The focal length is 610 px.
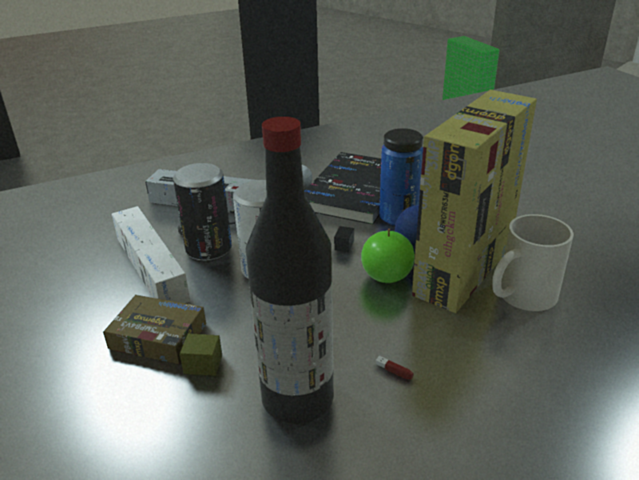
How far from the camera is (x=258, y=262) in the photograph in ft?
1.694

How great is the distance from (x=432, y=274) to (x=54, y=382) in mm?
445

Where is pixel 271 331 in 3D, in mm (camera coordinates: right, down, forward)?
(-43, 82, 549)

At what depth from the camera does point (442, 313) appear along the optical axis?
0.747 meters

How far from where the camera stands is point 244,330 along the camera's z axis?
728 millimetres

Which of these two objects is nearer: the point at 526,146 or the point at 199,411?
the point at 199,411

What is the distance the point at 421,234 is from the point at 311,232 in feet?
0.799

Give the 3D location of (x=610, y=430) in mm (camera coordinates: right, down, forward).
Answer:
(283, 184, 595)

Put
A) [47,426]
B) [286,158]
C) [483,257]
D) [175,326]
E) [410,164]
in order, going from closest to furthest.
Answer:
[286,158] < [47,426] < [175,326] < [483,257] < [410,164]

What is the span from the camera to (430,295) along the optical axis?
2.482 ft

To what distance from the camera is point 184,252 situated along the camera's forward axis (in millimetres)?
871

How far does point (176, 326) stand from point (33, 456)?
0.191m

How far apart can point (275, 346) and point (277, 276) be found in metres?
0.081

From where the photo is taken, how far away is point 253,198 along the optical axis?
0.747 m

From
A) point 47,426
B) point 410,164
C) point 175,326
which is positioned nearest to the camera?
point 47,426

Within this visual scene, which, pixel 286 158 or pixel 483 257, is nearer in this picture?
pixel 286 158

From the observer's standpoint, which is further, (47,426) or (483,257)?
(483,257)

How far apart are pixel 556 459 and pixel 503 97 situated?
1.374 feet

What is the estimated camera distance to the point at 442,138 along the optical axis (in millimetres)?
651

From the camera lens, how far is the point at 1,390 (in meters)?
0.656

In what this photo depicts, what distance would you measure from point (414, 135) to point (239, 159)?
0.383m

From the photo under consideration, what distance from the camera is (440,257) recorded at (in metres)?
0.719

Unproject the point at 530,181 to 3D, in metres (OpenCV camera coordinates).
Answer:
(0.354, -0.098, 1.027)
